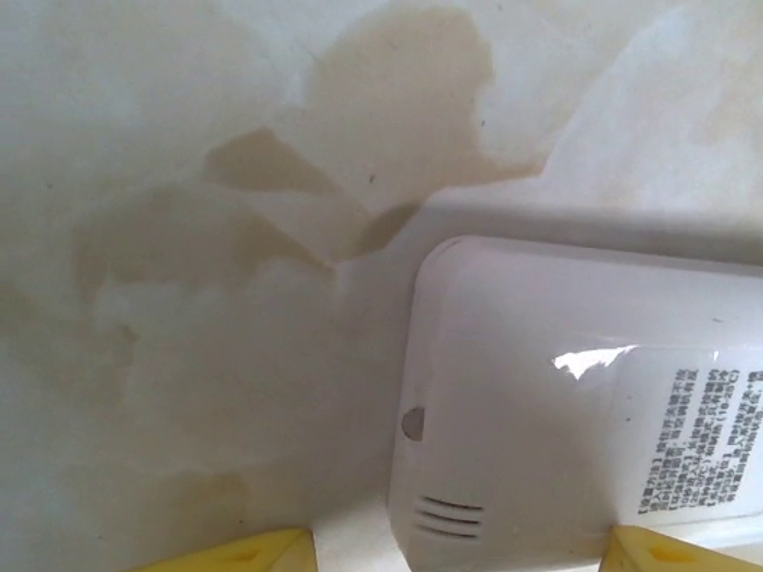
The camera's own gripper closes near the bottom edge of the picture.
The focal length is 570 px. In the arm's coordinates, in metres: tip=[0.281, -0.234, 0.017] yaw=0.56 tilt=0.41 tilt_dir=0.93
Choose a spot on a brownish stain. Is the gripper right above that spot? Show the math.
Brownish stain: pixel (250, 163)
Going straight down, the gripper lands at: (452, 551)
Error right in the image ≈ -0.025 m
Error up in the image ≈ 0.062 m
Image right, in the arm's axes = (cos(yaw), sin(yaw)) = (cos(0.56), sin(0.56)) = (0.847, 0.531)
Image up, in the arm's axes = (-sin(yaw), cos(yaw)) = (-0.531, 0.847)
Move = error right × image right + error up × image up = -0.025 × (0.847, 0.531) + 0.062 × (-0.531, 0.847) = (-0.054, 0.039) m
Goal = tip + move = (0.281, -0.234) + (-0.054, 0.039) = (0.227, -0.195) m
Distance to move = √((-0.054)² + 0.039²) = 0.067 m
Lined up (within 0.02 m)? 0.067 ≥ 0.02, so no
